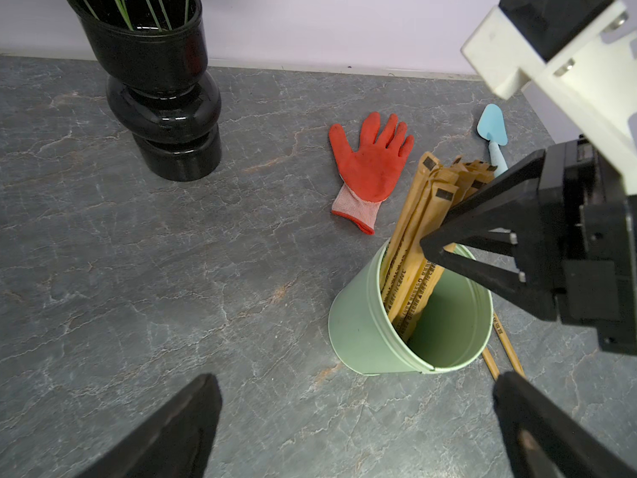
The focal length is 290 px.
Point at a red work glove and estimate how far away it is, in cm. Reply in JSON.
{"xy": [372, 166], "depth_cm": 45.1}
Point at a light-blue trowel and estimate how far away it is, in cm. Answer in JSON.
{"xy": [490, 124], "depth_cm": 59.9}
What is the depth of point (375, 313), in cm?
20.5
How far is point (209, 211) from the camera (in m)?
0.355
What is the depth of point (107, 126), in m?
0.362
